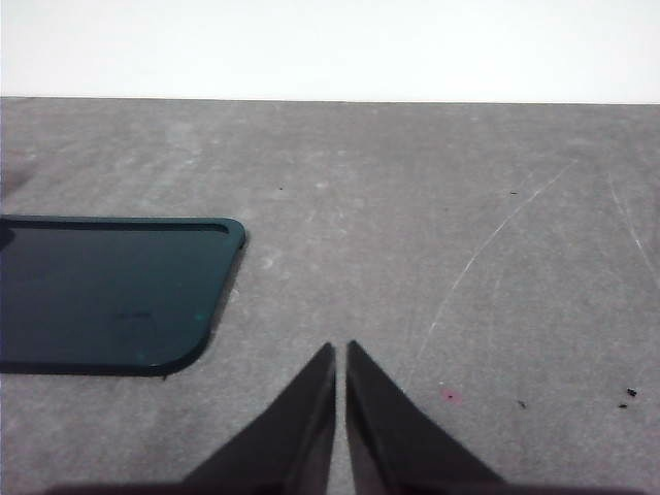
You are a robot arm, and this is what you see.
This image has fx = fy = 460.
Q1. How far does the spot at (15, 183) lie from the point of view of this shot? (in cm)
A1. It's about 46.7 centimeters away.

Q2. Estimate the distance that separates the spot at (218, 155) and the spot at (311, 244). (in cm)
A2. The distance is about 21.4 centimeters.

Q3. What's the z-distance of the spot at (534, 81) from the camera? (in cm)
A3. Maybe 64.9 centimeters.

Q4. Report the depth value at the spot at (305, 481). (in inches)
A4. Roughly 3.1 inches from the viewpoint.

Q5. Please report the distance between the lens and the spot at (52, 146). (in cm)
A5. I'd say 54.6 centimeters.

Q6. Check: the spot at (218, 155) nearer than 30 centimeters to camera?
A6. No

